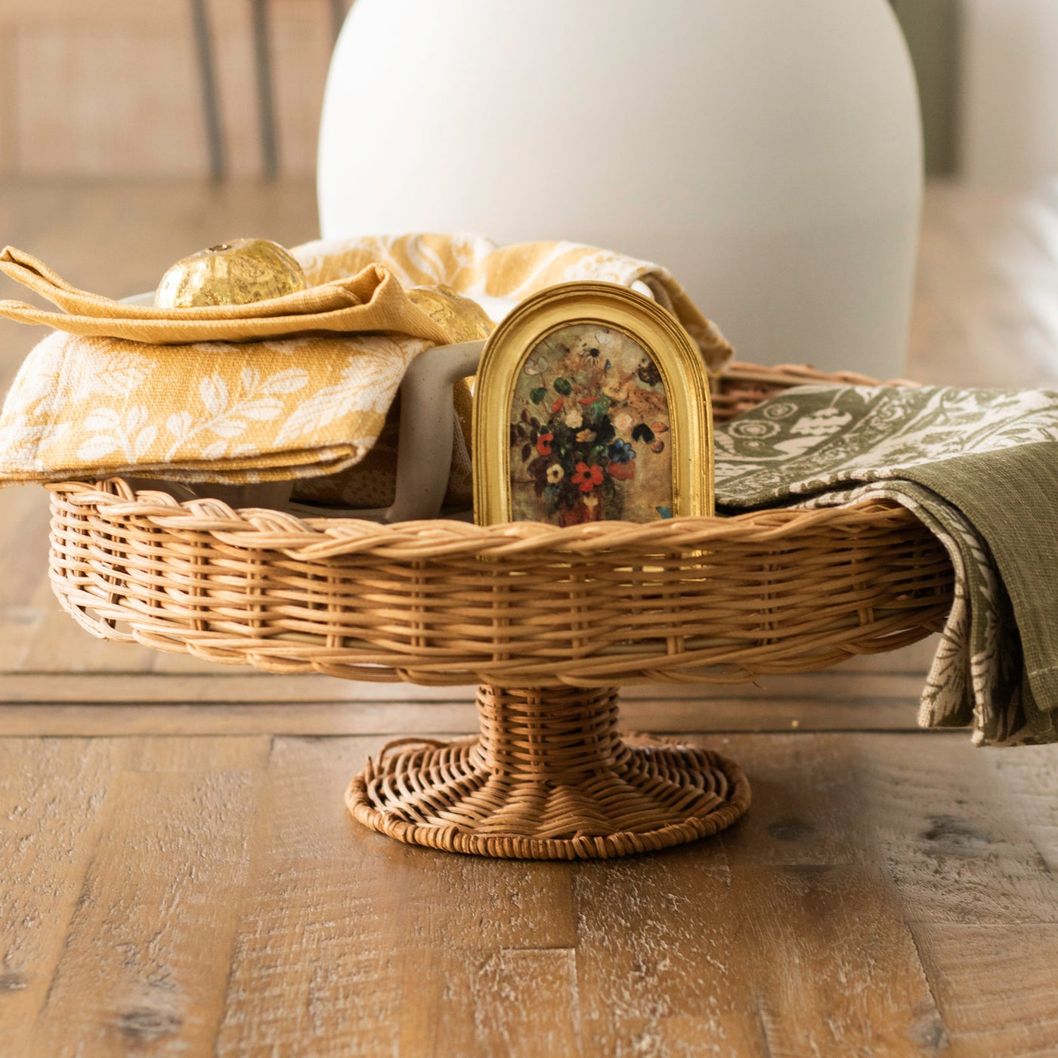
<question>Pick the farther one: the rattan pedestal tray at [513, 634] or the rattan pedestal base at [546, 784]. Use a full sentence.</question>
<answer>Between the rattan pedestal tray at [513, 634] and the rattan pedestal base at [546, 784], the more distant from the lens is the rattan pedestal base.</answer>
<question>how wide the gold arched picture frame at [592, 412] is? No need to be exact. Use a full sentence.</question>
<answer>Width-wise, the gold arched picture frame at [592, 412] comes in at 0.11 metres.</answer>
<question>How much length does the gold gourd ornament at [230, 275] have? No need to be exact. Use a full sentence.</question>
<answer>The actual length of the gold gourd ornament at [230, 275] is close to 0.07 metres.</answer>
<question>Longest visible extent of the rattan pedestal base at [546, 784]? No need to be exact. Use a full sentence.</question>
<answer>The estimate for the length of the rattan pedestal base at [546, 784] is 0.20 metres.</answer>
